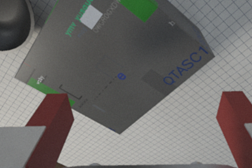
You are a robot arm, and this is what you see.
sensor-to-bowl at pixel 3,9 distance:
181 millimetres
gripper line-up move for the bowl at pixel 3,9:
left 138 millimetres, then up 36 millimetres
